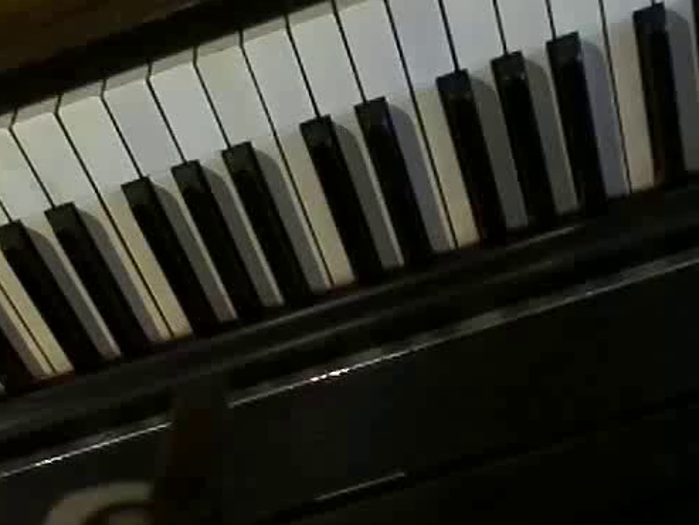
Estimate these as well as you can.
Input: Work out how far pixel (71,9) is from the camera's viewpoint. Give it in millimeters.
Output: roughly 528 millimeters
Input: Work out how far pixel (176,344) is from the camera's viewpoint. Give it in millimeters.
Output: roughly 572 millimeters
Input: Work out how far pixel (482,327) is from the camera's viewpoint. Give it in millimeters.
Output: roughly 544 millimeters
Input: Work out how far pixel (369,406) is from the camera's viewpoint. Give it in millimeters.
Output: roughly 537 millimeters
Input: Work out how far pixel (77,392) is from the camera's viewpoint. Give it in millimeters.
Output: roughly 569 millimeters
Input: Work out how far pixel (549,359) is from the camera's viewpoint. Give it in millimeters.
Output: roughly 525 millimeters
